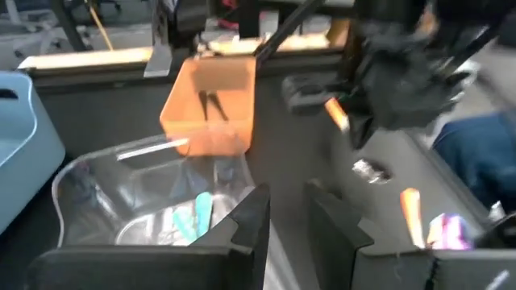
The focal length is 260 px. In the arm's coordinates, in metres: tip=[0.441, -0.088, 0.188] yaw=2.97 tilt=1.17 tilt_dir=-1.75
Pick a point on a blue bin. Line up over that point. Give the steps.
Blue bin: at (31, 145)
Going straight down, the gripper lands: below the picture
Gap right in the picture: about -0.297 m
Gap up in the picture: about 0.171 m
Picture right, in the arm's axes = (cos(yaw), sin(yaw)) = (cos(2.97), sin(2.97)) = (-0.985, 0.171)
Picture up, in the arm's axes = (-sin(yaw), cos(yaw)) = (-0.171, -0.985)
Move = gap right * picture right + gap up * picture up = -0.297 * (-0.985, 0.171) + 0.171 * (-0.171, -0.985) = (0.263, -0.219) m
Goal = tip + move = (0.441, -0.088) + (0.263, -0.219) = (0.704, -0.307) m
Distance to move = sqrt(0.263^2 + (-0.219)^2) = 0.342 m
Lined up already (within 0.02 m)? 0.342 >= 0.02, so no
